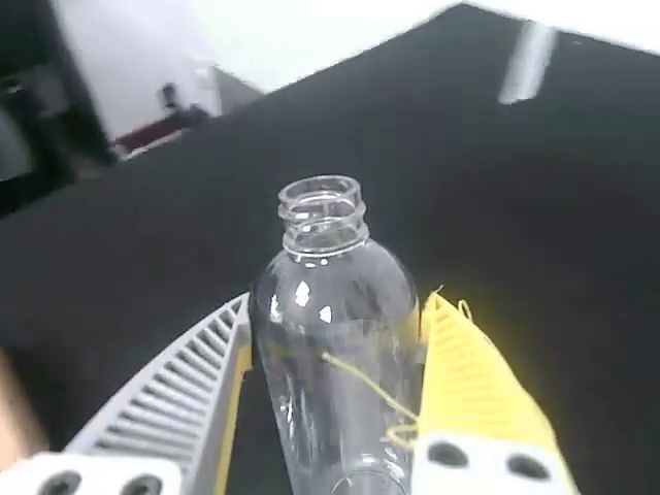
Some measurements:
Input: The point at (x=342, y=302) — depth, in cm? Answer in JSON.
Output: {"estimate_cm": 11.4}
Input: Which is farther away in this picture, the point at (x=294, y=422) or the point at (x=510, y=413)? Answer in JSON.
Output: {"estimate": "point at (x=294, y=422)"}
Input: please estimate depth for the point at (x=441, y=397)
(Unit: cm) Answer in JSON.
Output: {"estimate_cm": 9.5}
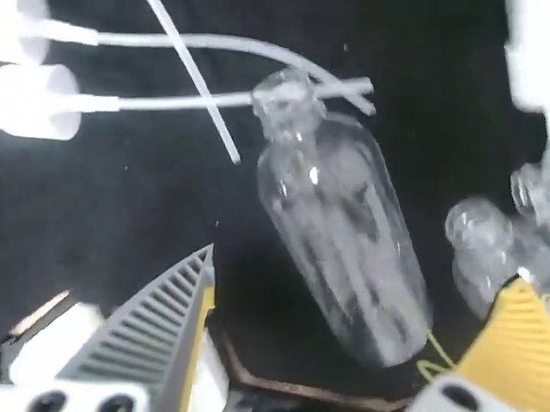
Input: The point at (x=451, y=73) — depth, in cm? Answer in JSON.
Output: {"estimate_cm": 15.9}
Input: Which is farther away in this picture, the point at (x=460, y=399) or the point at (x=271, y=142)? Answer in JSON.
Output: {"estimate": "point at (x=271, y=142)"}
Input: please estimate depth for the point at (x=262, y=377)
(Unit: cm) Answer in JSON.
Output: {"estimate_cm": 22.9}
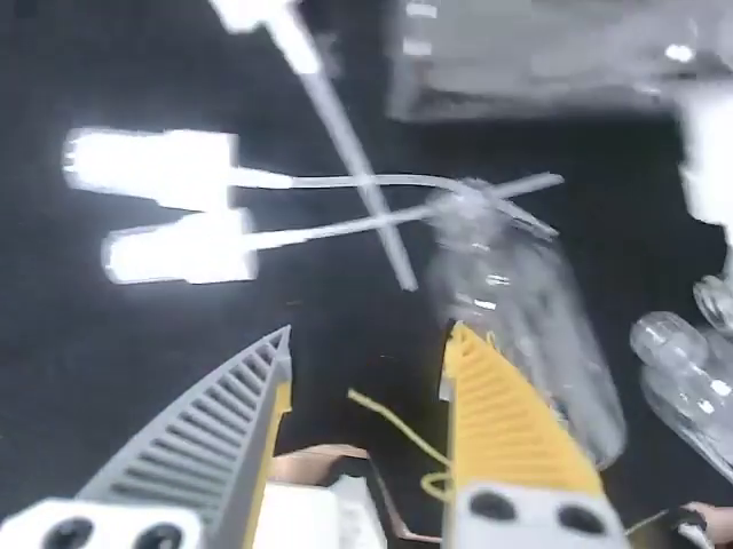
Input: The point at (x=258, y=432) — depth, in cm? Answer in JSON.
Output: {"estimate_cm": 10.2}
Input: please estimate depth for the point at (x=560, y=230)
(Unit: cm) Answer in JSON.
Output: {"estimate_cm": 20.2}
